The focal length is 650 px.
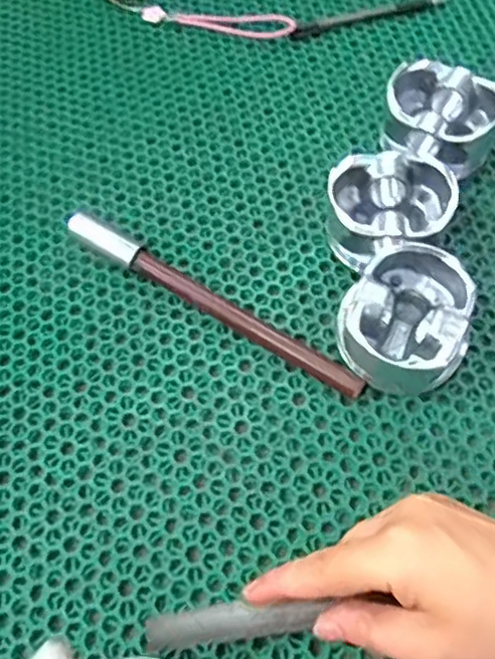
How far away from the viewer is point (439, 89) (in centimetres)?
49.0

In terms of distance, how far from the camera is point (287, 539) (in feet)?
1.298

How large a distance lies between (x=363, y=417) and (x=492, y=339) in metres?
0.107

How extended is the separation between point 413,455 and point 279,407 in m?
0.090

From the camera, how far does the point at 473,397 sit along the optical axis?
1.405 ft

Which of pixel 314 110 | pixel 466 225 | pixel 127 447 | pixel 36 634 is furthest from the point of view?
pixel 314 110

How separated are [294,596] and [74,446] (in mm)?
180

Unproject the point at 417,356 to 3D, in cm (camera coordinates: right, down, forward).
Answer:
(10.7, 1.7, 40.9)

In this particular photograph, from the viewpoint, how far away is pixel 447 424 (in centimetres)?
42.1

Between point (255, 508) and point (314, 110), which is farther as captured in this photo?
point (314, 110)

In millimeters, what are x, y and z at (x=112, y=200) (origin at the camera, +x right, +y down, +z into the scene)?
(-108, -103, 512)

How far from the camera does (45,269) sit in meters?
0.486

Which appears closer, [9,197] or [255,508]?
[255,508]

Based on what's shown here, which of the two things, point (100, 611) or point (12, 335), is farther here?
point (12, 335)

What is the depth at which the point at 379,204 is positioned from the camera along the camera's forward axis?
0.464 m

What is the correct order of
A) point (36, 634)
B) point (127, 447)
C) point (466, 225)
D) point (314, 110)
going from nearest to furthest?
point (36, 634)
point (127, 447)
point (466, 225)
point (314, 110)

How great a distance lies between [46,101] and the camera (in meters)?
0.565

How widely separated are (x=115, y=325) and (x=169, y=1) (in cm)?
34.6

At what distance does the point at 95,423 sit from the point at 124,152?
231 mm

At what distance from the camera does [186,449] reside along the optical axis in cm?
42.1

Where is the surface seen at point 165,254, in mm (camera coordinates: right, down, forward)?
(-62, -57, 486)

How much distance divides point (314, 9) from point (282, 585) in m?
0.510

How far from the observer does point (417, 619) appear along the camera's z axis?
297mm
